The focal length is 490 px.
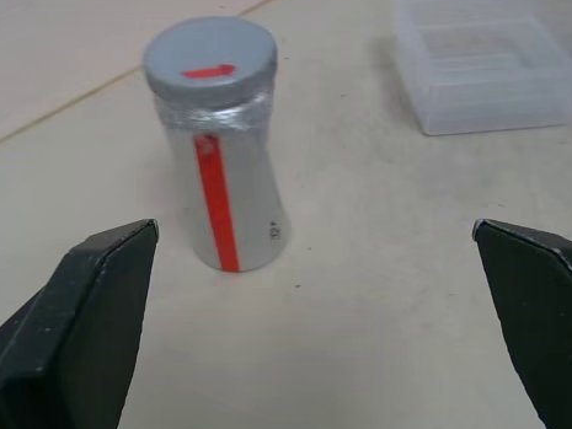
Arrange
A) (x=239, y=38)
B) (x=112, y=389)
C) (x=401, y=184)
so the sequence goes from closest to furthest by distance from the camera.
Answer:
(x=112, y=389) → (x=239, y=38) → (x=401, y=184)

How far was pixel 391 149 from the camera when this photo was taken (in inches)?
11.38

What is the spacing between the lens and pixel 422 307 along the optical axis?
22.2 cm

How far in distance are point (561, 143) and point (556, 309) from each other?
9.72 inches

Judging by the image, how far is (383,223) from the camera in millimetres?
255

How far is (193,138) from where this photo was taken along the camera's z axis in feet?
0.579

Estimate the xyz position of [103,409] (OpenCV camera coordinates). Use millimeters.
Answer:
(-27, 29, 71)

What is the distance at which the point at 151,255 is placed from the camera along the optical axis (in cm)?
9.9

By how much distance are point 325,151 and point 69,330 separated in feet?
0.784

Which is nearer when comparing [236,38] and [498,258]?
[498,258]

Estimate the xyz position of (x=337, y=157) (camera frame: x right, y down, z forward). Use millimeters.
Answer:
(30, -33, 286)

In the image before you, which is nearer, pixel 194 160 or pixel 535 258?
pixel 535 258

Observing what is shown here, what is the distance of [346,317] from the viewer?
0.722 ft

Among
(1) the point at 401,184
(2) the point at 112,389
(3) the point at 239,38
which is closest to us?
(2) the point at 112,389

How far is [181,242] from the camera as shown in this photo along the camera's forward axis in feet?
0.818

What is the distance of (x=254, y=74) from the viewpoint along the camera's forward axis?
0.540 feet

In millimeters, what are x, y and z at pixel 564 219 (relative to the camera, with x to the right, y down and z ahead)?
(141, 2, 249)

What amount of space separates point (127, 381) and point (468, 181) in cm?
23.3

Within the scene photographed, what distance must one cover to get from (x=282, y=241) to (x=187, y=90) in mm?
103

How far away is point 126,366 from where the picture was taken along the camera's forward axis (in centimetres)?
8.1

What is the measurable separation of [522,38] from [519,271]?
0.989 feet

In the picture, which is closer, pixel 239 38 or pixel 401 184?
pixel 239 38

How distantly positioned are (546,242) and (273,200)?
0.484 ft
